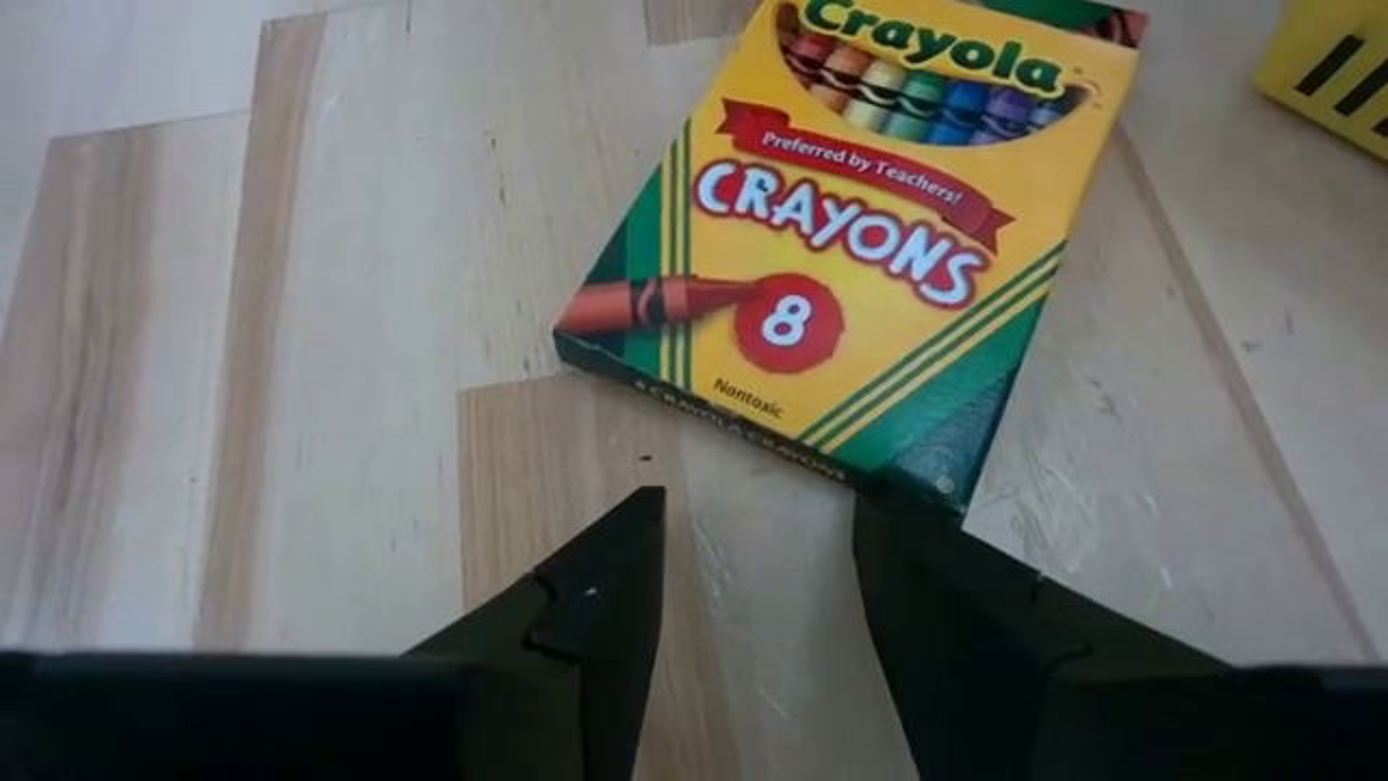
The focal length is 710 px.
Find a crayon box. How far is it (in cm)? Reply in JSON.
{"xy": [812, 293], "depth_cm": 11.7}
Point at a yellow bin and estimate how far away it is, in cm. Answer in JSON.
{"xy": [1324, 74], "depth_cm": 12.7}
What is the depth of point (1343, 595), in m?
0.106
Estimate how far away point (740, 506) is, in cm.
11.6
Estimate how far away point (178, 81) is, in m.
0.157
